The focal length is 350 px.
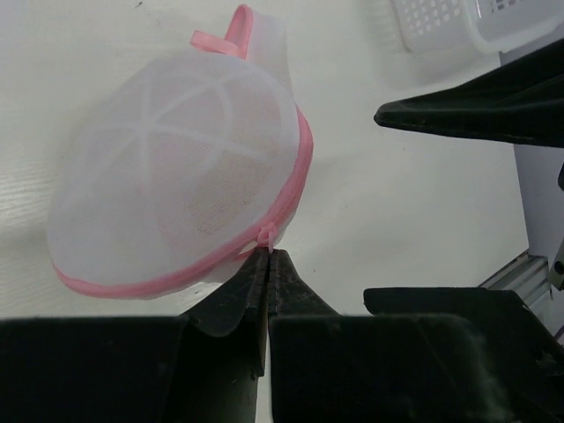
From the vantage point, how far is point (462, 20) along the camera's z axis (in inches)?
13.91

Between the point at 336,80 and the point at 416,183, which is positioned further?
the point at 416,183

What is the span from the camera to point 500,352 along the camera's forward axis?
0.460ft

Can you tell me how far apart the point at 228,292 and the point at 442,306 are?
0.384 feet

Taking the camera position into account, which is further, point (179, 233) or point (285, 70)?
point (285, 70)

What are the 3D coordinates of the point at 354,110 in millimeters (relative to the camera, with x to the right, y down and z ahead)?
(82, -123, 400)

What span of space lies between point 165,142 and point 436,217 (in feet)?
1.351

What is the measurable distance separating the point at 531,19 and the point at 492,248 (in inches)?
13.13

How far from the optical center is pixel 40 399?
0.029 m

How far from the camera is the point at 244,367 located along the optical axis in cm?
6.1

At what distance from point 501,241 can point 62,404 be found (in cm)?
66.6

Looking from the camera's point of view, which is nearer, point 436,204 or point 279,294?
point 279,294

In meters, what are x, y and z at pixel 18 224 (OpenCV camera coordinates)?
(-0.183, 0.005, 0.234)

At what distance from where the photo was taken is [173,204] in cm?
16.3

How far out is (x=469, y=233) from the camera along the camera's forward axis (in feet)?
1.712

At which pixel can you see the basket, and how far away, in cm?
(458, 22), 35.9 cm

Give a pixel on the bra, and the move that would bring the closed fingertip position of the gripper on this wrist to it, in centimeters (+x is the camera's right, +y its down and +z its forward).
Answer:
[216,189], offset (-2.6, -2.9, 1.1)

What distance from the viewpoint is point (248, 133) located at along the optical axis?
0.166 metres

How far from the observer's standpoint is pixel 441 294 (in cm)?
17.0
